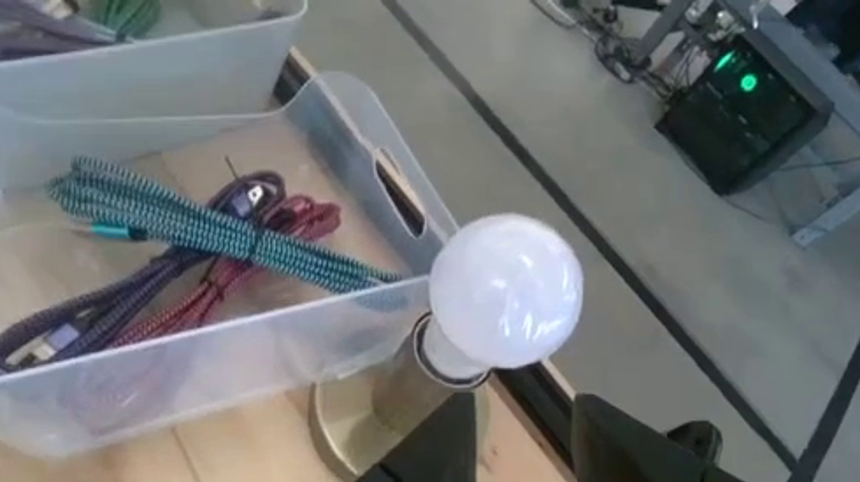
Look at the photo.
After turning this image 90 degrees to the right, is the white bin at (4,262) in the top or bottom half? top
Trimming one side off the image so that the part of the white bin at (4,262) is cut out, which side goes, the left or right? left
